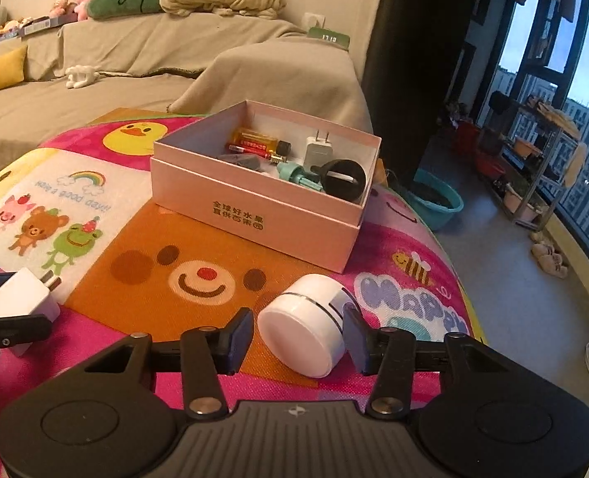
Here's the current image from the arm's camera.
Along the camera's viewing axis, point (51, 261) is 20.8 cm out.
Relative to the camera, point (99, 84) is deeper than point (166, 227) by 58.9 cm.
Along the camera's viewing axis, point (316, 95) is 48.1 cm out.
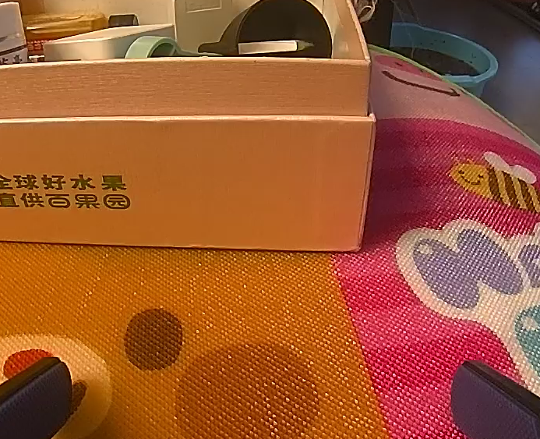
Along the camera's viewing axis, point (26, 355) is 16.1 cm out.
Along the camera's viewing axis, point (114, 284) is 18.6 cm out.
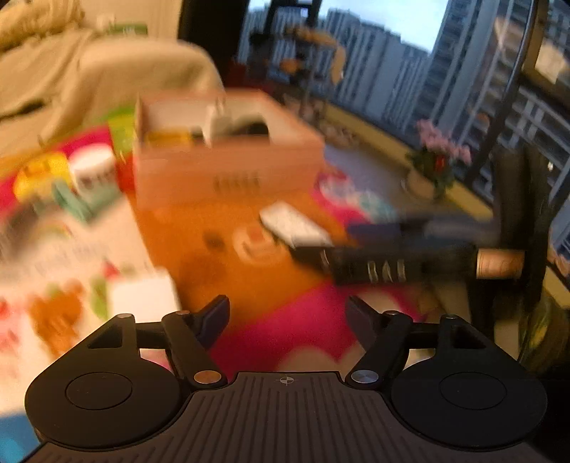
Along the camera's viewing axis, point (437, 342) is 7.1 cm out.
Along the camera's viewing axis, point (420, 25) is 157.8 cm out.
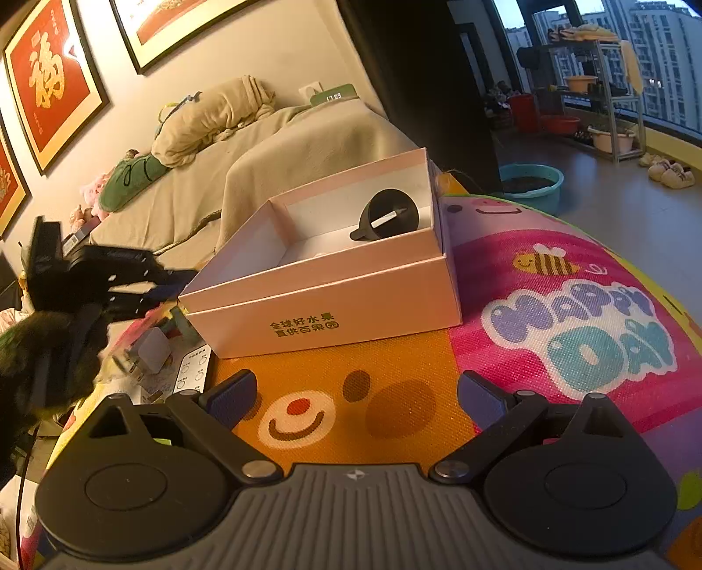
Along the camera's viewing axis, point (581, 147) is 168.1 cm out.
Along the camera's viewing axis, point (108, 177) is 116.2 cm out.
